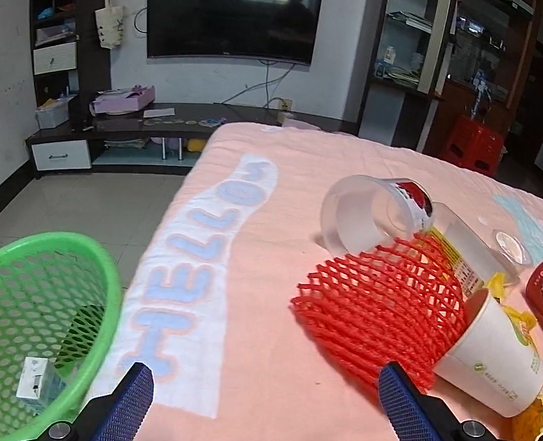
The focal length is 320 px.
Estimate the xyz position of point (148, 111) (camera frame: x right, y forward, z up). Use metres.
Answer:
(-0.755, 1.806, 0.716)

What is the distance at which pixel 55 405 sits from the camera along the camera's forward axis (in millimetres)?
153

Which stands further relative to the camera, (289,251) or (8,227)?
(8,227)

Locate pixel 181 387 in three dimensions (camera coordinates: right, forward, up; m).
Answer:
(-0.058, 0.173, -0.104)

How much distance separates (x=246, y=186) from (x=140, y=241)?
1.031 m

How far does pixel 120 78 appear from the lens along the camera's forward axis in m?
1.902

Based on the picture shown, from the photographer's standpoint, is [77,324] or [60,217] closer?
[77,324]

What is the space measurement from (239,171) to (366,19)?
1.845 metres

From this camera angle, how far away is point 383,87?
1.857 metres

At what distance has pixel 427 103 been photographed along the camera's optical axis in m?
1.612

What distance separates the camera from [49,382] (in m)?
0.299

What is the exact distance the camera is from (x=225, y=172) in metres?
0.412

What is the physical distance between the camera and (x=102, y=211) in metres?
1.419

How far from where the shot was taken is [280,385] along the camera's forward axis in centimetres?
18.4

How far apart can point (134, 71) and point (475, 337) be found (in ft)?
7.593

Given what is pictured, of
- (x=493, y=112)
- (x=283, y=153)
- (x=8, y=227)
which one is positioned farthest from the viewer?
(x=493, y=112)

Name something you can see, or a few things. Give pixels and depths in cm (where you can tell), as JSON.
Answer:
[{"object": "white carton", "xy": [34, 378], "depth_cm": 28.6}, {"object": "clear plastic cup", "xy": [361, 219]}, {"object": "red foam net", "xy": [377, 306]}, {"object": "green basket", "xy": [8, 245]}]

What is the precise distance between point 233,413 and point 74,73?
2.429 metres
